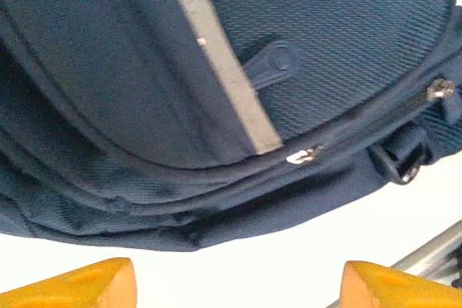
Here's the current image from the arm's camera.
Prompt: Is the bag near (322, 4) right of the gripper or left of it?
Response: Right

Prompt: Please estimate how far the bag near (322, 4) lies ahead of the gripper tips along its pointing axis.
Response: ~7.6 centimetres

